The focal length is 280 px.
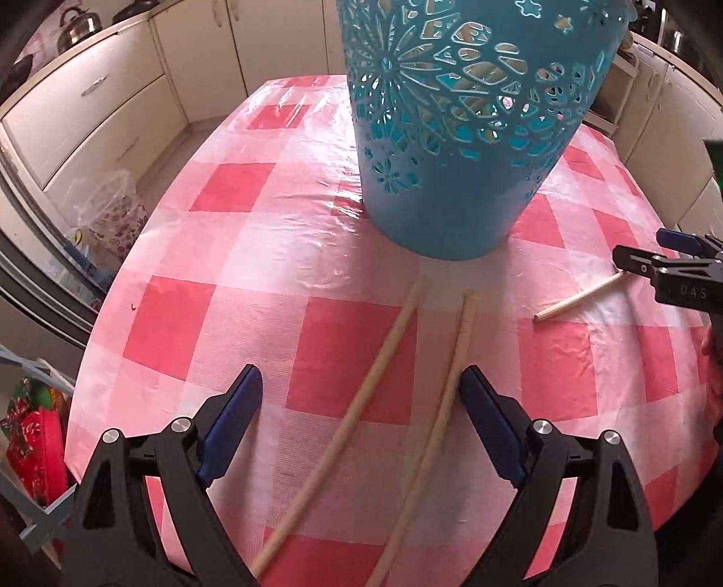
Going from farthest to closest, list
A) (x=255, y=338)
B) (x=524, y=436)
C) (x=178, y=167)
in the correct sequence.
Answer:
(x=178, y=167) → (x=255, y=338) → (x=524, y=436)

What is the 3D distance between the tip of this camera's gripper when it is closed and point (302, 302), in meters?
0.042

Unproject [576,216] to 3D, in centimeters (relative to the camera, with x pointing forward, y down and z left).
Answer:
(16.8, -6.3, -17.6)

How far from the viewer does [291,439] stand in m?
0.104

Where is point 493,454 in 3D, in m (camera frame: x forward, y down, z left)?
(0.075, 0.055, -0.045)

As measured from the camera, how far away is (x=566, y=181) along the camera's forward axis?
0.189 metres

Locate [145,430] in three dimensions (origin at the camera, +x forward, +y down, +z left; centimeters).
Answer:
(9.8, 7.1, 11.1)

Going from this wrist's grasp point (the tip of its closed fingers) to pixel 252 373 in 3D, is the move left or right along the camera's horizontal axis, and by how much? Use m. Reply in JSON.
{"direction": "left", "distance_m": 0.044}

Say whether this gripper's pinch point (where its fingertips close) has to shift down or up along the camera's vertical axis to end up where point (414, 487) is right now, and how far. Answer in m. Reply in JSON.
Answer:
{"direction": "down", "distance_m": 0.046}

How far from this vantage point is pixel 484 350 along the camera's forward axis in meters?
0.122

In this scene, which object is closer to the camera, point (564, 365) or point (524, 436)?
point (524, 436)

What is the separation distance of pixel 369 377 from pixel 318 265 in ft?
0.213

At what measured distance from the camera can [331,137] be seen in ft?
0.685

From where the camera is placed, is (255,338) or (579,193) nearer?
(255,338)

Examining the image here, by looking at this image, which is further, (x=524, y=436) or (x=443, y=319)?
(x=443, y=319)

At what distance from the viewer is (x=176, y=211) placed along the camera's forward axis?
0.558ft

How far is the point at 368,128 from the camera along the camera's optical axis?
10.3 cm

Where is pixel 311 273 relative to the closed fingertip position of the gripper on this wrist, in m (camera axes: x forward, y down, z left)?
(0.014, -0.045, 0.025)

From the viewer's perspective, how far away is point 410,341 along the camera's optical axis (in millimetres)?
126

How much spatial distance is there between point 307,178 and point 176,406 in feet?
0.544

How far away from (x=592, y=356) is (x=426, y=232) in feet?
0.403

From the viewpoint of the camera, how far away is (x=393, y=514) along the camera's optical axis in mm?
87

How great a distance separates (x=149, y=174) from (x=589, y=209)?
4.551ft

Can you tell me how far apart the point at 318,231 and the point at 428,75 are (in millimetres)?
109

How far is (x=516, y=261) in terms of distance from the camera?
148 millimetres

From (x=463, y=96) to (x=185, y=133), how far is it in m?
1.498

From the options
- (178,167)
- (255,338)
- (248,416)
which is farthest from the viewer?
(178,167)
